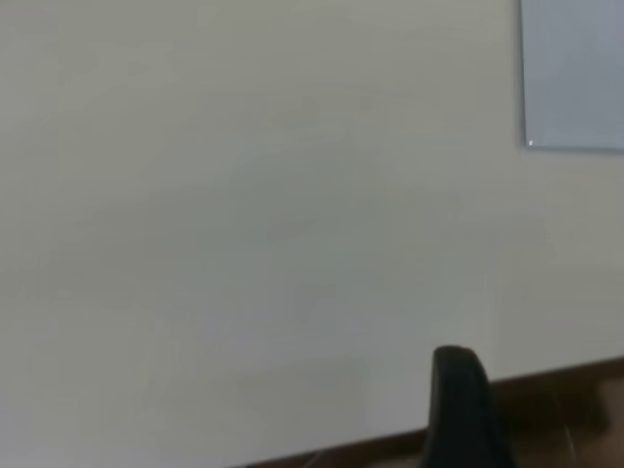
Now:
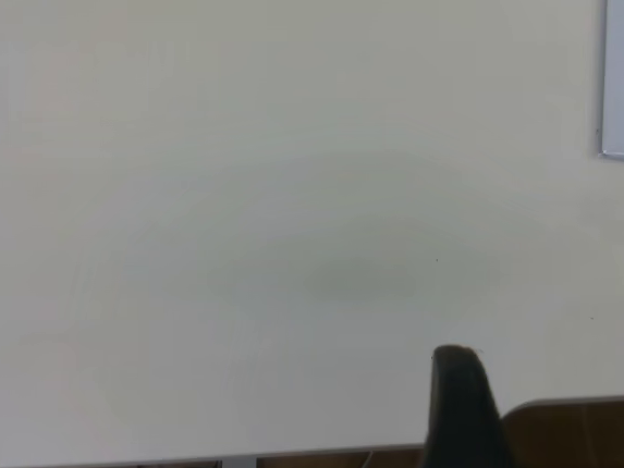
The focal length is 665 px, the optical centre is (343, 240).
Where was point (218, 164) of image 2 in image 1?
[170, 197]
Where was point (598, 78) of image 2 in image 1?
[517, 70]
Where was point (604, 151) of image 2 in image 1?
[529, 143]
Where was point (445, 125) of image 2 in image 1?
[381, 133]
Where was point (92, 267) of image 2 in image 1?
[65, 313]
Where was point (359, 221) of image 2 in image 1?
[312, 237]
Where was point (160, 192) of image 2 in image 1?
[119, 231]
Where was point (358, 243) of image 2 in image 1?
[314, 258]
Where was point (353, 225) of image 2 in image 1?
[307, 242]
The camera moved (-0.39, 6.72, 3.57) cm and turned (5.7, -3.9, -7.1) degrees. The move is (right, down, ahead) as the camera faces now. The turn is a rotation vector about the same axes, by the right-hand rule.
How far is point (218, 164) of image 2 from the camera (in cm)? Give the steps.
In image 1: (170, 197)
Lens distortion: small
With the camera's turn undone = (170, 197) rotated by (-5.7, 3.9, 7.1) degrees = (220, 245)
Parallax in y = 245 - 164 = 81 px
Pixels from centre = 245 - 240 = 5 px
Depth = (focal length * move down - pixels from centre * move ahead) / parallax = (665 * 6.72 - 5 * 3.57) / 81 = (4468.8 - 17.85) / 81 = 4450.95 / 81 = 54.9 cm
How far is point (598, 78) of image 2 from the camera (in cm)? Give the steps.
In image 1: (517, 70)
Lens distortion: small
With the camera's turn undone = (517, 70) rotated by (-5.7, 3.9, 7.1) degrees = (578, 161)
Parallax in y = 161 - 78 = 83 px
Pixels from centre = 161 - 240 = -79 px
Depth = (focal length * move down - pixels from centre * move ahead) / parallax = (665 * 6.72 - (-79) * 3.57) / 83 = (4468.8 - (-282.03)) / 83 = 4750.83 / 83 = 57.2 cm
